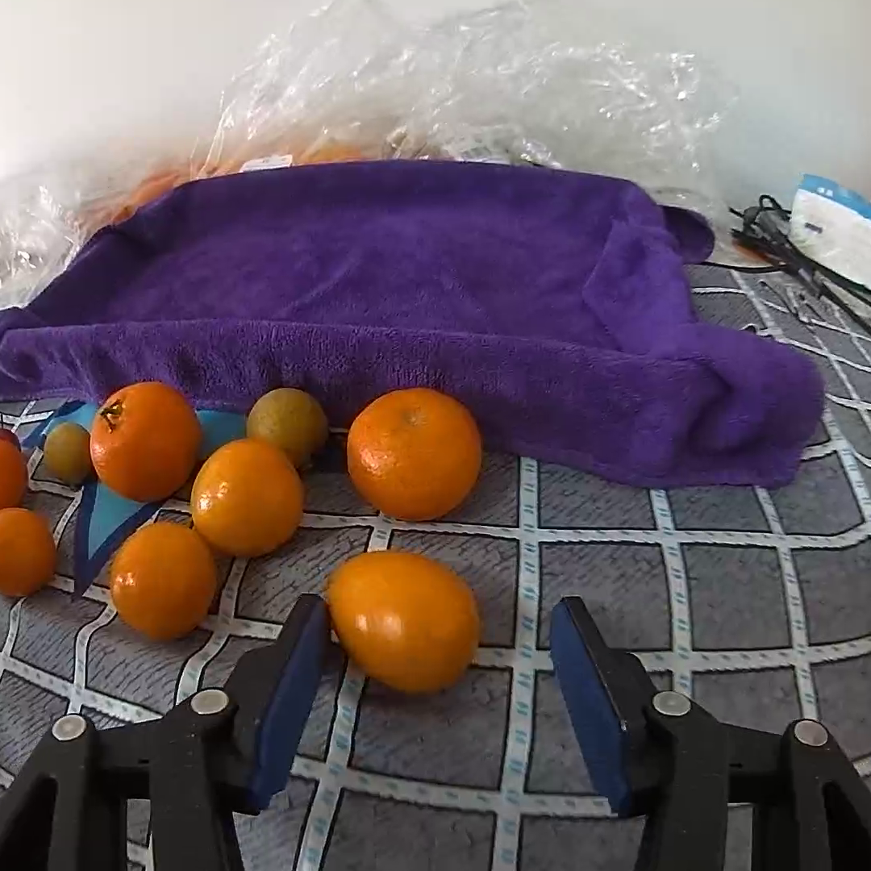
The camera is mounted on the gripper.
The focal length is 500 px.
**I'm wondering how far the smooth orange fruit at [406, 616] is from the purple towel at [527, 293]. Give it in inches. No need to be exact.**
7

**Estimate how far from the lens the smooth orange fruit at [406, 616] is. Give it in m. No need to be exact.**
0.10

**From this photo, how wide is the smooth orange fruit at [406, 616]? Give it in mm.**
38

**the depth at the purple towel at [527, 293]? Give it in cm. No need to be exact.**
22

